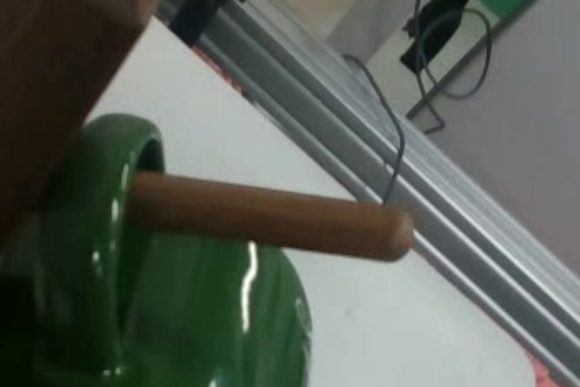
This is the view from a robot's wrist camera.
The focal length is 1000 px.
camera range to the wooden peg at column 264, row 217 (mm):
160
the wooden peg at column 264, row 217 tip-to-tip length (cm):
4
